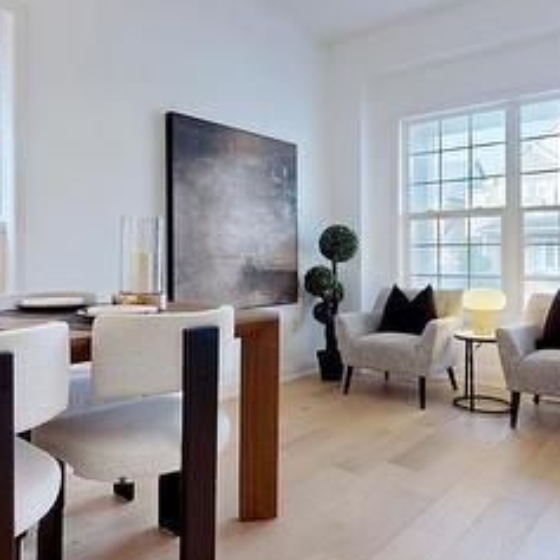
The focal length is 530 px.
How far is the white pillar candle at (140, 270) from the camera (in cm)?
189.7
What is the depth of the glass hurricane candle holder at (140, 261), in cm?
190.1
